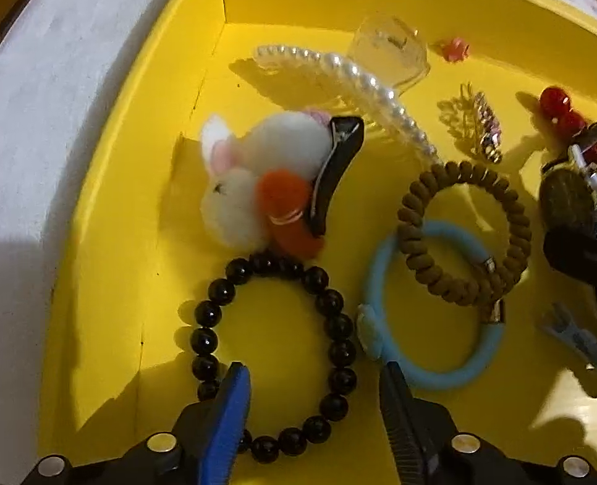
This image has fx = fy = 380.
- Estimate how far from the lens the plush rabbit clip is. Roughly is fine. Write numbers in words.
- Eleven centimetres.
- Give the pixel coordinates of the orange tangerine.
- No orange tangerine in this image.
